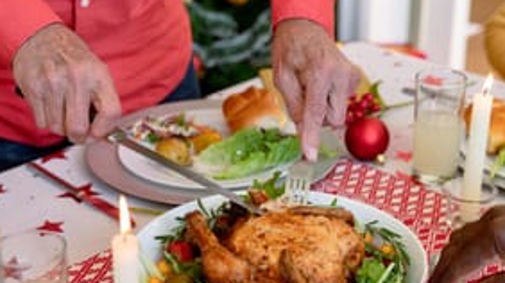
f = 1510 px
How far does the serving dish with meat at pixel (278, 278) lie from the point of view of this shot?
About 147 centimetres from the camera.
